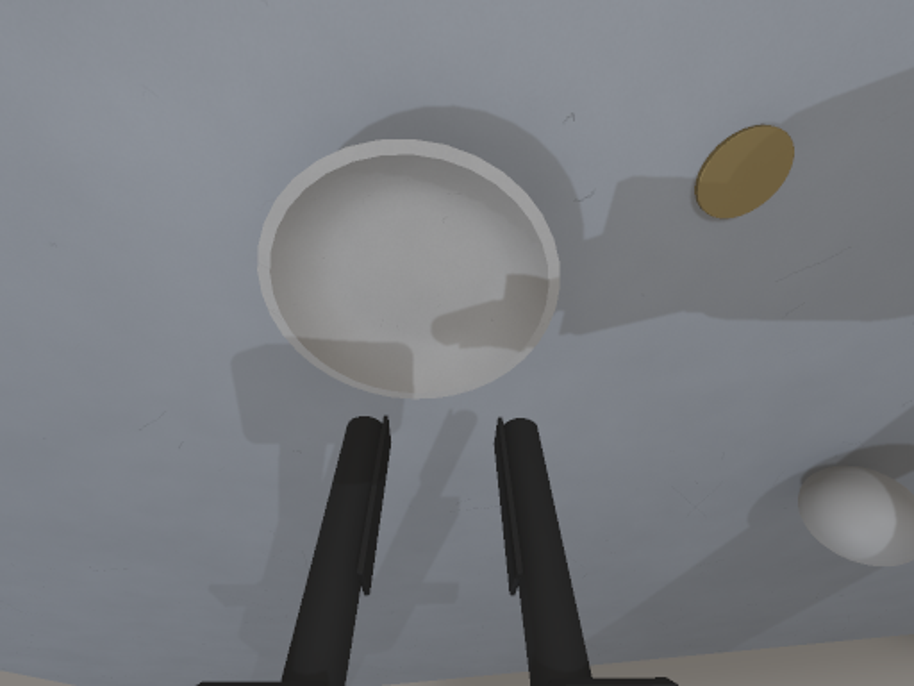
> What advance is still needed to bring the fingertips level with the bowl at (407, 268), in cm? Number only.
3.4
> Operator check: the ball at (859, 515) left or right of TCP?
right
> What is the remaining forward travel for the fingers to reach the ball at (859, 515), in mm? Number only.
14
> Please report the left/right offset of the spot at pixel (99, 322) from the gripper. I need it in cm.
11.2 to the left
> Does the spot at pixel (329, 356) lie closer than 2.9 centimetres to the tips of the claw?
no
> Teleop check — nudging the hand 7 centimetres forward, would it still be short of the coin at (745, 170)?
no
